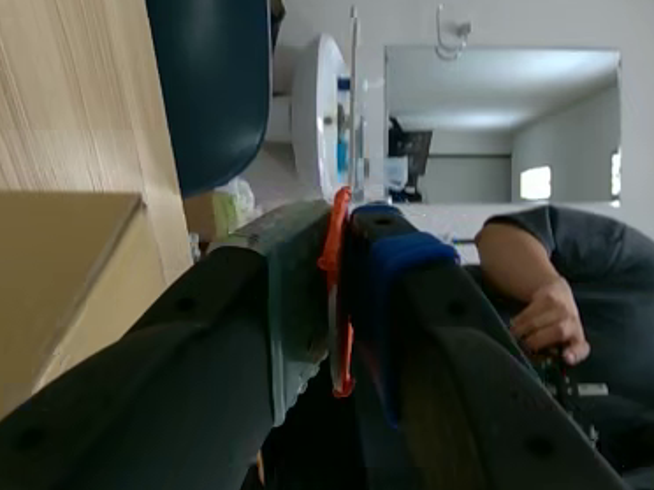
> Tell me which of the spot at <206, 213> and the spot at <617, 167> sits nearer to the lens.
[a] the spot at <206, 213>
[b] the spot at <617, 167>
a
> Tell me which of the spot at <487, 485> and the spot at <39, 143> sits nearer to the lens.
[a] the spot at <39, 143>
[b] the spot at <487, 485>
b
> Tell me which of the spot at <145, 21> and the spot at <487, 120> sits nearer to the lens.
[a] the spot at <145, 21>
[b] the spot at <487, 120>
a
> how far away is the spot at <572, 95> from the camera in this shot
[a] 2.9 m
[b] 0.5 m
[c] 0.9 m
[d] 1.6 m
a
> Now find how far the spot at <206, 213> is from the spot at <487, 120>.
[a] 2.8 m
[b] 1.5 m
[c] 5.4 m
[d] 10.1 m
b
